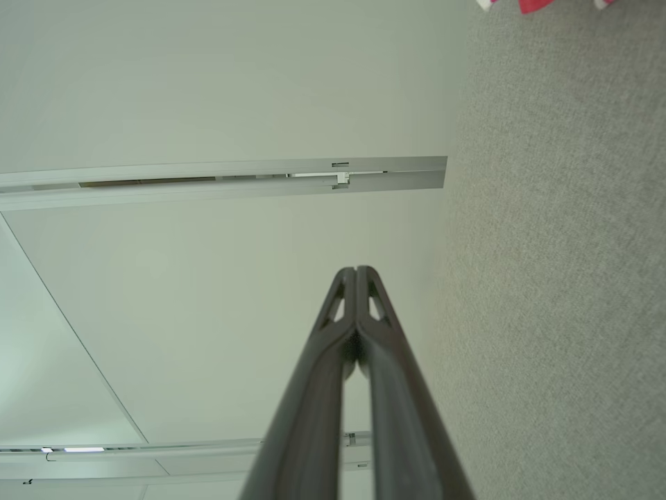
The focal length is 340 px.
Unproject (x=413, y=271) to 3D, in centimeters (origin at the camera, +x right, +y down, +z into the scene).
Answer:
(20.7, 5.6, 86.5)

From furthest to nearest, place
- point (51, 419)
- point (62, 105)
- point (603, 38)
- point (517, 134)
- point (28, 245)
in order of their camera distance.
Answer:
point (51, 419)
point (28, 245)
point (62, 105)
point (517, 134)
point (603, 38)

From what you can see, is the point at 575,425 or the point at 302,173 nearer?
the point at 575,425

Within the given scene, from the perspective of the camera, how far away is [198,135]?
67.2cm

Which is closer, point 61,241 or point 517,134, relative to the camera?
point 517,134

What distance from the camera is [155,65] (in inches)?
23.71

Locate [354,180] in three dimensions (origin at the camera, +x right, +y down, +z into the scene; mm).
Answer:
(49, -149, 732)

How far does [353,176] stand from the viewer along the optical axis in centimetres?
72.8

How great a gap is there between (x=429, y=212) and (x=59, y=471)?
1.63 metres

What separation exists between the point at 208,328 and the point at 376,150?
0.64 meters

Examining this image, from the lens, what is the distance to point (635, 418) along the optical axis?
142mm

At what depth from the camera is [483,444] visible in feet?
0.97

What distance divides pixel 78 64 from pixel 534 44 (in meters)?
0.72

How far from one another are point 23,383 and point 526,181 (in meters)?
1.38

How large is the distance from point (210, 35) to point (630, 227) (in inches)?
25.83

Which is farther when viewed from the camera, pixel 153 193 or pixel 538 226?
pixel 153 193

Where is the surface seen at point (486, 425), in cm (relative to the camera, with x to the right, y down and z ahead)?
(13.4, 15.2, 29.1)

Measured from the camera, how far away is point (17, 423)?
1.12 m

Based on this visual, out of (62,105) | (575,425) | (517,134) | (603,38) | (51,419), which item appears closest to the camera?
(603,38)

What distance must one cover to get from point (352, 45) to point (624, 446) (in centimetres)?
63.3

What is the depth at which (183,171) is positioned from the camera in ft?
2.33

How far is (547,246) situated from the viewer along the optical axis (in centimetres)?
19.7

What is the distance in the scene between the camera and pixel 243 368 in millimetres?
1028
